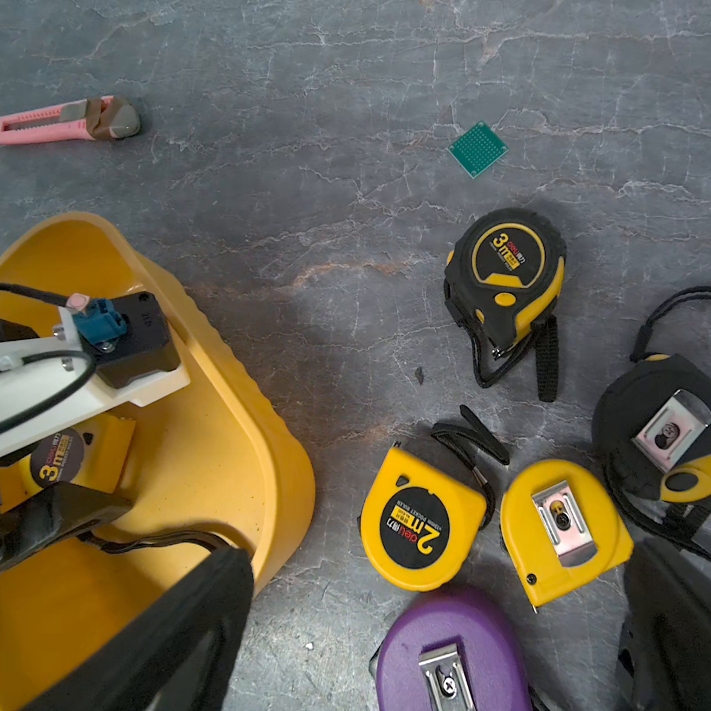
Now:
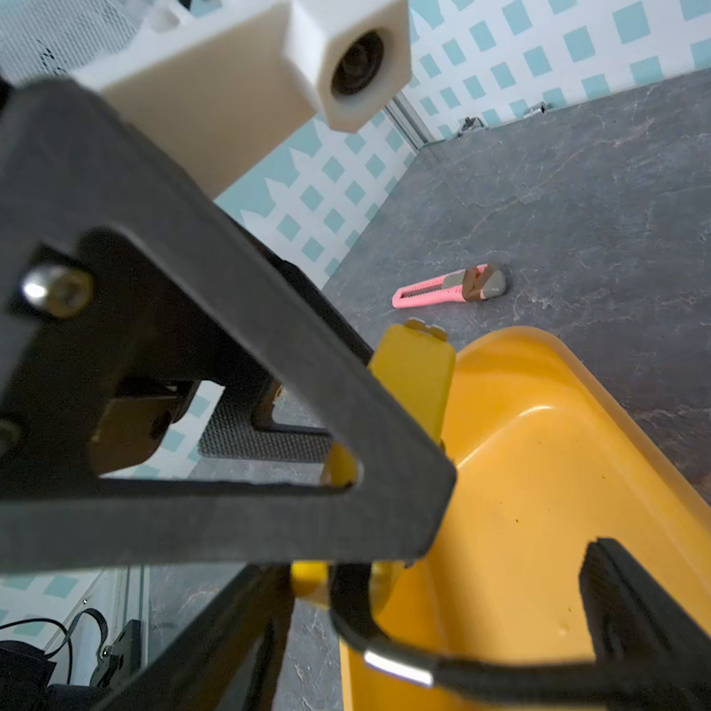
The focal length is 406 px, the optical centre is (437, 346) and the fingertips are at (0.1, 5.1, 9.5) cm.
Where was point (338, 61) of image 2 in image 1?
out of view
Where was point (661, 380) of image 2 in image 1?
[272, 214]
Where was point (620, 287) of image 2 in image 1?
[246, 133]
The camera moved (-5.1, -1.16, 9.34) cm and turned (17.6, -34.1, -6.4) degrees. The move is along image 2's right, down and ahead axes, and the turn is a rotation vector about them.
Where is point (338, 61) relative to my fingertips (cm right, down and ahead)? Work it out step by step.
Same point in image 1: out of view, so can't triangulate
Estimated depth ≈ 10.5 cm
Right of the camera ≈ -2.6 cm
Down from the camera ≈ -6.9 cm
Offset = (right, down, depth) − fingertips = (-2.6, -6.9, 10.5) − (0.1, 5.1, 9.5) = (-2.7, -12.0, 1.0) cm
Would the fingertips close on that exact spot? no
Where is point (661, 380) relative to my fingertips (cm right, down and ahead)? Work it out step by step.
Same point in image 1: (272, 214)
Lens distortion: small
With the camera's turn undone = (272, 214) rotated by (-17.6, 34.1, 6.4) degrees = (534, 347)
Disparity in x = 534 − 661 = -127 px
Pixels from centre = 534 − 437 = 97 px
Depth = (focal length × move right − pixels from centre × move ahead) ÷ disparity = (406 × (-5.1) − 97 × 9.34) ÷ (-127) = (-2070.6 − 905.98) ÷ (-127) = -2976.58 ÷ (-127) = 23.4 cm
Right of the camera ≈ 12.9 cm
Down from the camera ≈ 1.8 cm
Offset = (right, down, depth) − fingertips = (12.9, 1.8, 23.4) − (0.1, 5.1, 9.5) = (12.8, -3.3, 13.9) cm
Would the fingertips close on that exact spot? no
